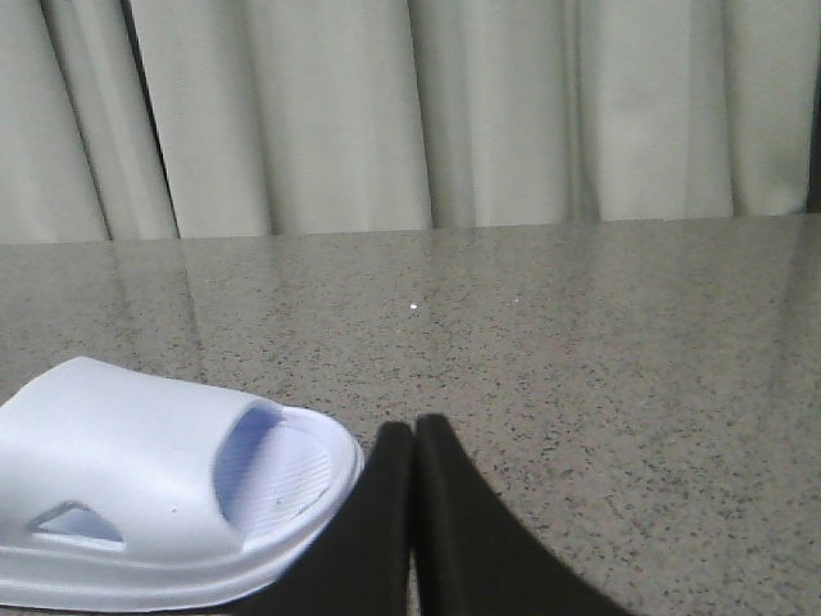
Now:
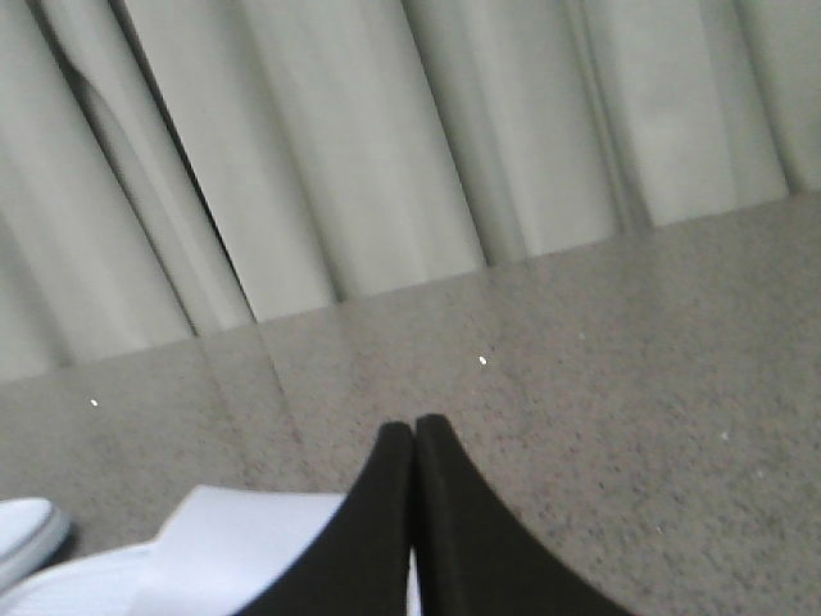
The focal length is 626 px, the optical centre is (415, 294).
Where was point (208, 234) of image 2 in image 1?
[146, 133]
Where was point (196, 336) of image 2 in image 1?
[111, 241]
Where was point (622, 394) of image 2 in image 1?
[548, 354]
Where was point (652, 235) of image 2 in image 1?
[599, 227]
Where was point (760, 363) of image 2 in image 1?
[685, 347]
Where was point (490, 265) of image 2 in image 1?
[436, 226]
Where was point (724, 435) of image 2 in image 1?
[641, 402]
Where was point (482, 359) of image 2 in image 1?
[413, 306]
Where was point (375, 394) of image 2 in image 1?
[295, 319]
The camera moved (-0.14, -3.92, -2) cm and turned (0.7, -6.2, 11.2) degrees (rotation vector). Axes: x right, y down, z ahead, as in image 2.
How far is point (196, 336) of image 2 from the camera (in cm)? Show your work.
In image 1: (111, 241)
Lens distortion: small
Without the rotation = (111, 241) rotated by (-0.7, 6.2, -11.2) degrees = (187, 302)
Parallax in y = 302 - 336 = -34 px
Pixels from centre = 302 - 294 = 8 px
Depth = (focal length * move down - pixels from centre * move ahead) / parallax = (626 * (-3.92) - 8 * (-2)) / (-34) = (-2453.92 - (-16)) / (-34) = -2437.92 / (-34) = 71.7 cm
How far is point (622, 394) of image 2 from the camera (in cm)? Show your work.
In image 1: (548, 354)
Lens distortion: small
Without the rotation = (548, 354) rotated by (-0.7, 6.2, -11.2) degrees = (631, 329)
Parallax in y = 329 - 394 = -65 px
Pixels from centre = 329 - 294 = 35 px
Depth = (focal length * move down - pixels from centre * move ahead) / parallax = (626 * (-3.92) - 35 * (-2)) / (-65) = (-2453.92 - (-70)) / (-65) = -2383.92 / (-65) = 36.7 cm
